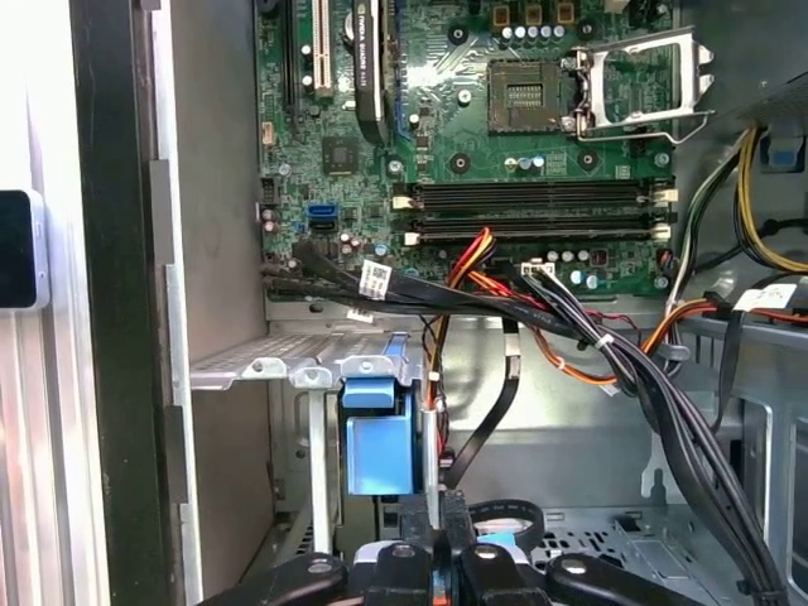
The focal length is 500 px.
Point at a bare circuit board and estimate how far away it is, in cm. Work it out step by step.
Position in the image: (463, 152)
Opposite edges: (261, 148), (671, 148)
Span in pixels = 671 - 261 = 410 px
Actual span ~ 24.1 cm
Distance = focal length * actual span / span in pixels = 500 * 24.1 / 410 = 29.4 cm
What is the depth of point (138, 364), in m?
0.150
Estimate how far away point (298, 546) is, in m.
0.276
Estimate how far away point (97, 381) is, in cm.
15.1
